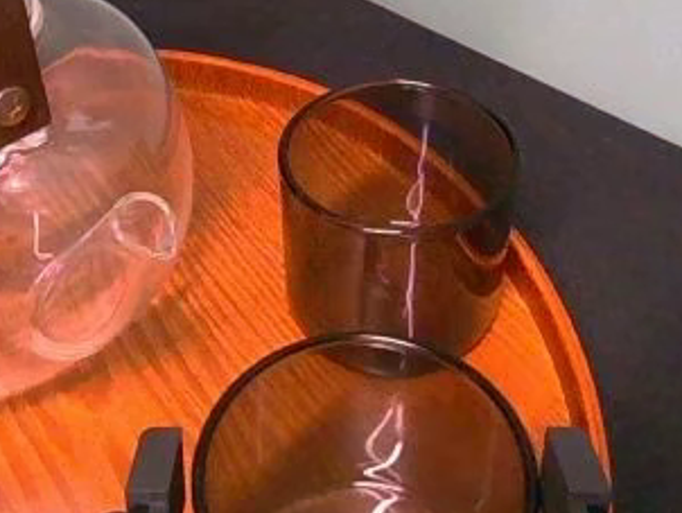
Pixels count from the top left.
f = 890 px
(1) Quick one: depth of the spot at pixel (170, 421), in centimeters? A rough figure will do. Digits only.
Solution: 26
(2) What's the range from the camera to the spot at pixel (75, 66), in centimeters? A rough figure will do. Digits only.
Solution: 24
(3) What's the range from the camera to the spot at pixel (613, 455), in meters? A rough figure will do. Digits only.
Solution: 0.25
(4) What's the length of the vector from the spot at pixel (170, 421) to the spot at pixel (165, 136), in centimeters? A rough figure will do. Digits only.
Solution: 8
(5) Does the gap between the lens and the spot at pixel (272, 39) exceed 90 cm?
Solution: No
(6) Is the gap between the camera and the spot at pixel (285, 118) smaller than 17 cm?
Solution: No
